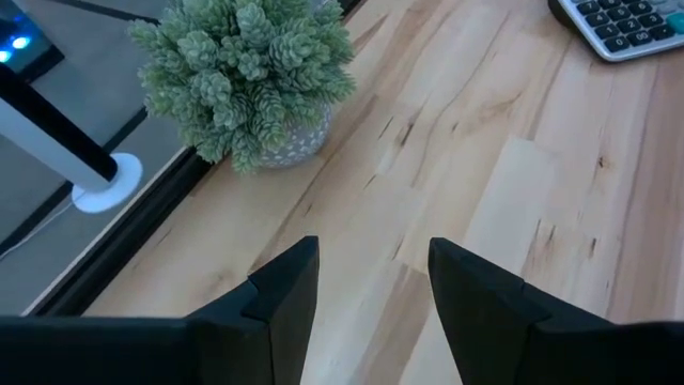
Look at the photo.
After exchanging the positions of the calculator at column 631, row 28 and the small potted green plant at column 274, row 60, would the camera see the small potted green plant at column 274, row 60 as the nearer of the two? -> No
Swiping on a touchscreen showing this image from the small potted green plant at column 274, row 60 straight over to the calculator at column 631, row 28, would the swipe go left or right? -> Right
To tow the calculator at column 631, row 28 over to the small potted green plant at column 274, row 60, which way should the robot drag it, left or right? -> Left
